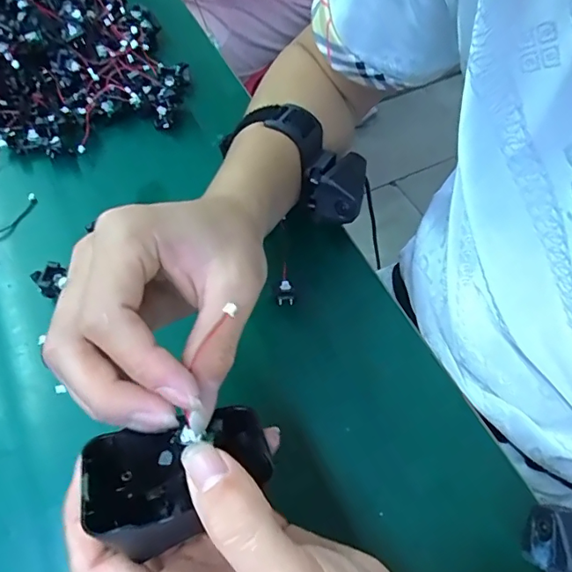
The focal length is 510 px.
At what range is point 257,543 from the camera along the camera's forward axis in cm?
16.2

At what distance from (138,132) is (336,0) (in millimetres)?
197

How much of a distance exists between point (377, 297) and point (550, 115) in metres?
0.16

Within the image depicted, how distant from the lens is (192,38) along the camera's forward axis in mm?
496

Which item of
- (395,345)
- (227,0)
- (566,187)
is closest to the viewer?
(566,187)

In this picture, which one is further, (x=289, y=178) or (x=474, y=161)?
(x=289, y=178)

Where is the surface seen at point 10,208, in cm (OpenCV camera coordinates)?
(-20.6, -5.8, 38.1)

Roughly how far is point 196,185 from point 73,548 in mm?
287

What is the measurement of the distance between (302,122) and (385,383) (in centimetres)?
18.1

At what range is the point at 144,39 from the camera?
48.2cm

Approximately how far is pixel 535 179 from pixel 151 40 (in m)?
0.38

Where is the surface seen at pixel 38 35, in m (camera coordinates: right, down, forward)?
(-0.200, -0.202, 0.411)

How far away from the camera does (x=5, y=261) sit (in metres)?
0.35

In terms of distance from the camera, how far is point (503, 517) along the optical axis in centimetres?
27.3

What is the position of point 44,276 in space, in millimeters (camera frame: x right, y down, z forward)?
(-151, -6, 318)

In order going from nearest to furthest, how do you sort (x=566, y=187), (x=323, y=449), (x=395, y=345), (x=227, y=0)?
1. (x=566, y=187)
2. (x=323, y=449)
3. (x=395, y=345)
4. (x=227, y=0)

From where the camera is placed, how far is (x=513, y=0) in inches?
8.96

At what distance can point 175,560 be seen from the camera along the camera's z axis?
7.98 inches

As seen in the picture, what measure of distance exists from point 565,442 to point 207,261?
289 mm

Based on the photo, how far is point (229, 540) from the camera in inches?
6.39

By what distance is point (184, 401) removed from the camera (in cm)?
18.5

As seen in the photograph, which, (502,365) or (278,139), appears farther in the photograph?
(502,365)
